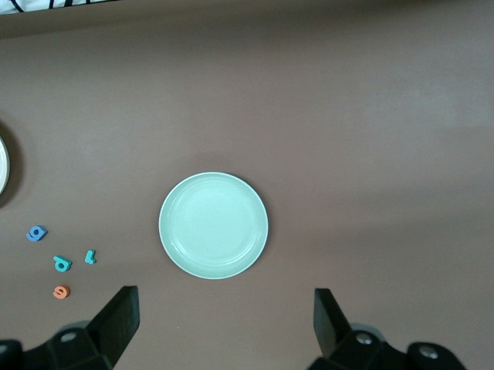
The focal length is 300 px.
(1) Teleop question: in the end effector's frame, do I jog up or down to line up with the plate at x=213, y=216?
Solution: down
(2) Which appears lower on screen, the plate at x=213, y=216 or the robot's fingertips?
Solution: the robot's fingertips
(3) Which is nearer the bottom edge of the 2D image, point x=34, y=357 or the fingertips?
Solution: point x=34, y=357
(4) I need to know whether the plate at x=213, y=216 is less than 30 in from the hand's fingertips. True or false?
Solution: true
